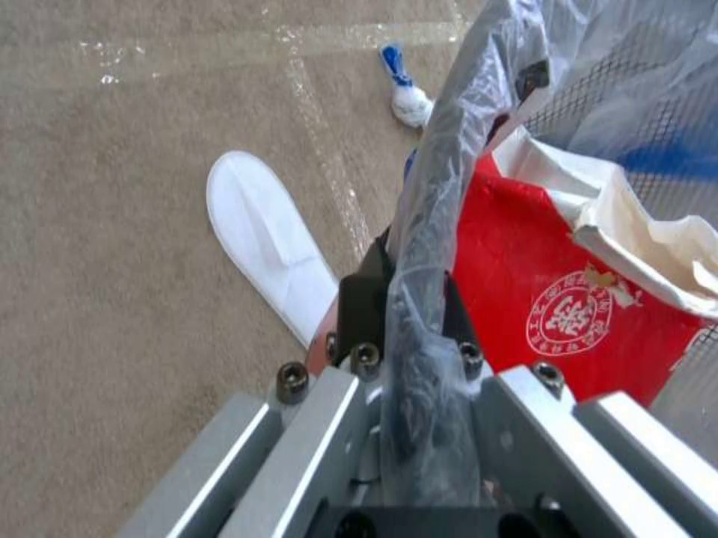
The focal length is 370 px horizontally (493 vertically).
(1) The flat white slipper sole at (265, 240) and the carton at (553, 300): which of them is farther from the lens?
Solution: flat white slipper sole
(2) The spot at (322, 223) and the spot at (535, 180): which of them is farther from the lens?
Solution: spot at (322, 223)
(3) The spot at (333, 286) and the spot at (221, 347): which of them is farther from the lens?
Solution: spot at (333, 286)
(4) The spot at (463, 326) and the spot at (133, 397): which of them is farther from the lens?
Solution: spot at (133, 397)
